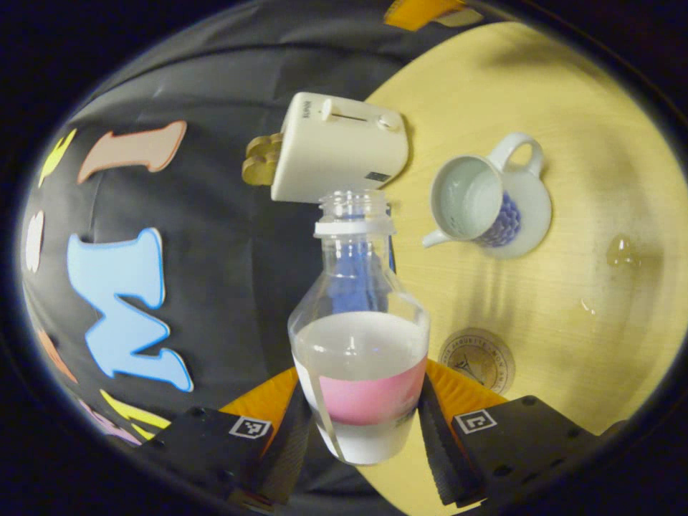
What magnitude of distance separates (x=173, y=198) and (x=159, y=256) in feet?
0.426

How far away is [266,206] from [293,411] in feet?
1.355

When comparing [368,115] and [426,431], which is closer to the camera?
[426,431]

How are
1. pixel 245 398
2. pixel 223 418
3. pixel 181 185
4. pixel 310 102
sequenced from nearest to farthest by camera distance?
pixel 223 418, pixel 245 398, pixel 310 102, pixel 181 185

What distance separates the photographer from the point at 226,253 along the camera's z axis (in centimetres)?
39.5

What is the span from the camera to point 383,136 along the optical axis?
0.251m

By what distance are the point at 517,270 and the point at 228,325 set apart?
0.480 m

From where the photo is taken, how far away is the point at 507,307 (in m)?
0.187

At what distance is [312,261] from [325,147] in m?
0.276

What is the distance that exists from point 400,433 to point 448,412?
49mm

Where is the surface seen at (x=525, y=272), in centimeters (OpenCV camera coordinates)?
(17.0, 1.5, 16.6)

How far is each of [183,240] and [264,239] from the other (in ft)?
0.545

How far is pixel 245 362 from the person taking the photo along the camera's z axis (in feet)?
1.358

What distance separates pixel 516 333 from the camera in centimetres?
17.6

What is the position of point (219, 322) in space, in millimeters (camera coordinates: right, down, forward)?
(-249, 142, 392)

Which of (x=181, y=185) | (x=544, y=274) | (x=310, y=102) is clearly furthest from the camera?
(x=181, y=185)

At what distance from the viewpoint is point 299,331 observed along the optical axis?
85 millimetres

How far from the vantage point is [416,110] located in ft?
0.842

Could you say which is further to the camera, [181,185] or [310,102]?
[181,185]

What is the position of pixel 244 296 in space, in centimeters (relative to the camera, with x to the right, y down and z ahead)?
(-19.6, 8.3, 41.1)

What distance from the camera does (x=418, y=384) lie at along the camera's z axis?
0.288 ft

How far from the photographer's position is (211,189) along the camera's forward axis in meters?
0.376
